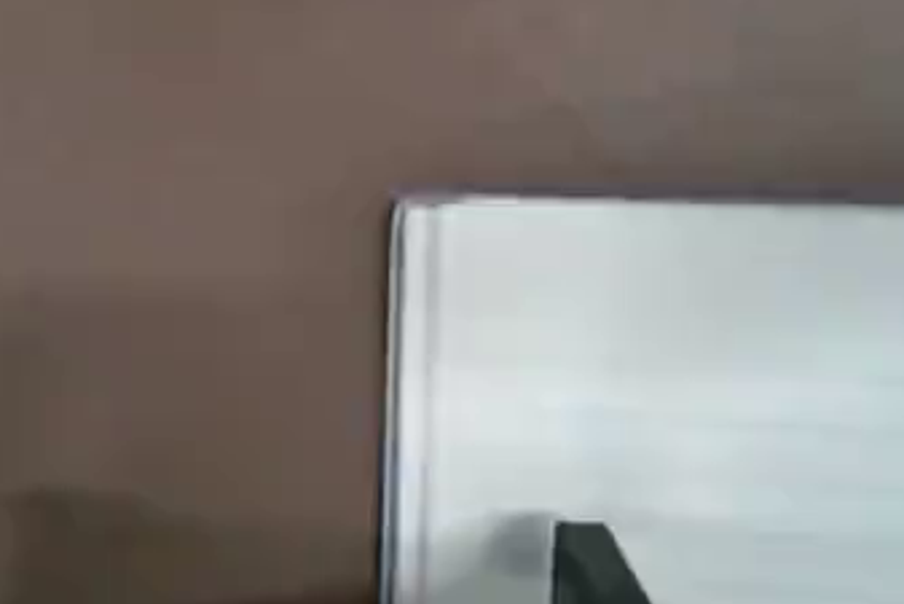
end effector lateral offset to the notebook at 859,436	right: 0.09 m
